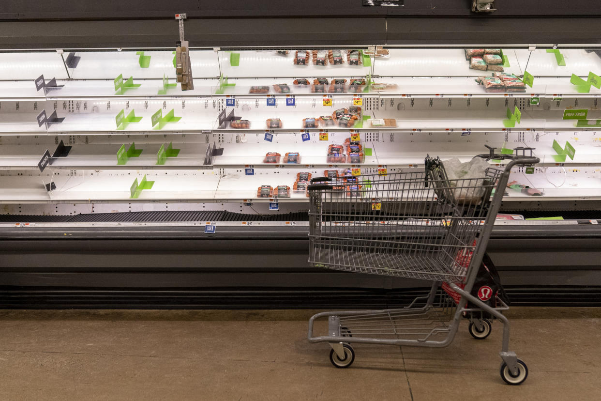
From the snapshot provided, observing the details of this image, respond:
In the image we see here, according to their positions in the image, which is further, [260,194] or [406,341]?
[260,194]

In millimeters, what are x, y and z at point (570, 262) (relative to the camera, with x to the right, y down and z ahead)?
(1944, 445, 3160)

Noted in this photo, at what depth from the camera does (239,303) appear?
3.36 metres

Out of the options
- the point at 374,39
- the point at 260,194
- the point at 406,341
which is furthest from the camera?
the point at 260,194

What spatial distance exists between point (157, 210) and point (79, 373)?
1.50 m

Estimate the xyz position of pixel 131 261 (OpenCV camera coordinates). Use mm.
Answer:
(-1257, 456, 3268)

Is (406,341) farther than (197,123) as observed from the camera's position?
No

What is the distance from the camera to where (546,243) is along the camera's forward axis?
10.2 ft

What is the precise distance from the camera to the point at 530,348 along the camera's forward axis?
2.81m

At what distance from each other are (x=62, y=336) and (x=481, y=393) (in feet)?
8.87

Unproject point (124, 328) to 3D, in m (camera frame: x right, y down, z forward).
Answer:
(-1.25, 0.91, 3.12)

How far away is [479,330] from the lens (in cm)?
289

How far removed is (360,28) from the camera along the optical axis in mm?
2977

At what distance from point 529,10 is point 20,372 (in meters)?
3.98

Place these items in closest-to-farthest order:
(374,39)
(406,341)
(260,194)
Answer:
(406,341)
(374,39)
(260,194)

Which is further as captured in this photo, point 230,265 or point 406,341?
point 230,265

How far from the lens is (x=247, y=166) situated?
11.4 feet

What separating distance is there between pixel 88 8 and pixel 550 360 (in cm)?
378

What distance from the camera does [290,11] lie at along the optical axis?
9.89 feet

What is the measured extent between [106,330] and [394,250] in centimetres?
208

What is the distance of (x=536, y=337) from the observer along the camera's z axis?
2928 mm

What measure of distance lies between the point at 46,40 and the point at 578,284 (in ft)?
13.7

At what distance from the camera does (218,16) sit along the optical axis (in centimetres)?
301
